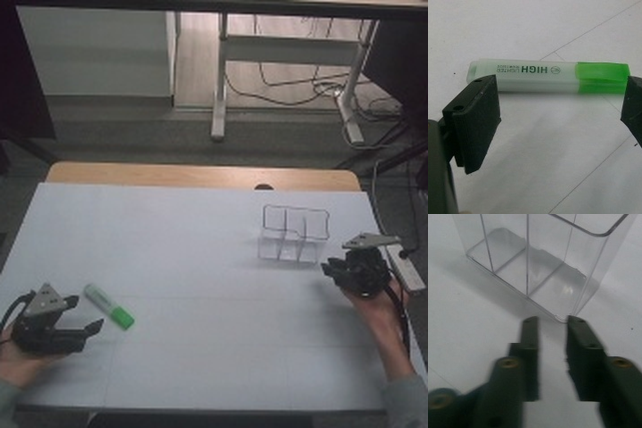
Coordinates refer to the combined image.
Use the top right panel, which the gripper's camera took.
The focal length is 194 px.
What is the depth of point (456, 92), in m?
0.15
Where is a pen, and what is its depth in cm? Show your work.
Location: (547, 78)
Endpoints: (547, 92), (548, 61)
Size in pixels = √((548 - 547)² + (92 - 61)²) = 31 px
Real size ≈ 2.3 cm
Depth = focal length × real size / size in pixels = 194 × 2.3 / 31 = 14.4 cm
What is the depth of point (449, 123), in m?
0.08
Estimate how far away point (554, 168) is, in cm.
12.2
